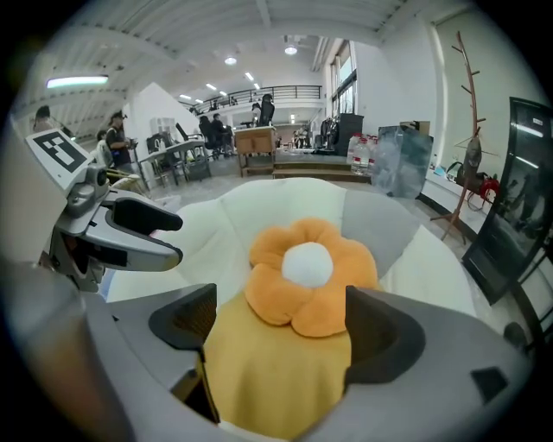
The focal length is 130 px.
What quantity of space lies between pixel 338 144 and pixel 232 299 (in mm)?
3023

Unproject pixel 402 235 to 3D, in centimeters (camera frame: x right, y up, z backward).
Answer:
(36.4, -3.9, -30.6)

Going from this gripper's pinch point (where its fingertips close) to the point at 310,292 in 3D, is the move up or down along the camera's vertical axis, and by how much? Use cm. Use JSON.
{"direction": "down", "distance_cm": 9.4}

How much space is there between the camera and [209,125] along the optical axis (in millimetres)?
2560

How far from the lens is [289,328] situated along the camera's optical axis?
8.83 inches

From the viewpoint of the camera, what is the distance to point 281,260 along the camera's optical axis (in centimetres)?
32.2

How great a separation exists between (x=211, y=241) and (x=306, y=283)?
291 millimetres

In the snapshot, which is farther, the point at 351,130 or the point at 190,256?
the point at 351,130

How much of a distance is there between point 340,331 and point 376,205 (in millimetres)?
388

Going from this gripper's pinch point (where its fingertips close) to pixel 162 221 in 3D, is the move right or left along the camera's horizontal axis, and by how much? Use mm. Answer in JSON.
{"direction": "left", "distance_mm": 173}

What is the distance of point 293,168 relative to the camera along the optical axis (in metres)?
2.070

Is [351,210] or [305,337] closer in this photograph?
[305,337]

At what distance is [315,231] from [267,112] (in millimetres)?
2680

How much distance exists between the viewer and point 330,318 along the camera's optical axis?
8.07 inches

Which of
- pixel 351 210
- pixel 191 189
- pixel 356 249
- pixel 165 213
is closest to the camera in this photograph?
pixel 165 213

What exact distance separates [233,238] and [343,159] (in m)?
2.525

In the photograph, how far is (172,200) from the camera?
2.077 feet

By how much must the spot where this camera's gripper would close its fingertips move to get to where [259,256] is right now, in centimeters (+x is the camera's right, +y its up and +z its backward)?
(-4.7, -3.7, -22.4)

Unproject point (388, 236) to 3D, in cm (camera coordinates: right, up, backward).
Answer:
(31.7, -4.3, -31.9)

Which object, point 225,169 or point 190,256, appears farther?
point 225,169

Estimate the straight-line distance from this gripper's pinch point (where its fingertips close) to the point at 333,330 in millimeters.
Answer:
206

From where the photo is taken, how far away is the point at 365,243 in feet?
1.097

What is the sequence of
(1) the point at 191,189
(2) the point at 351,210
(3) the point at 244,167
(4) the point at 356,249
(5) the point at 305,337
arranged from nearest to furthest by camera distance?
(5) the point at 305,337 → (4) the point at 356,249 → (2) the point at 351,210 → (1) the point at 191,189 → (3) the point at 244,167

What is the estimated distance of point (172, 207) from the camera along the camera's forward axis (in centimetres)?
64.1

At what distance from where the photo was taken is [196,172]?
2367 millimetres

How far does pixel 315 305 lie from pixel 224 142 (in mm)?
3909

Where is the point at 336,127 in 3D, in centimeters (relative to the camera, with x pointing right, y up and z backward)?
(117.5, 199.2, -226.6)
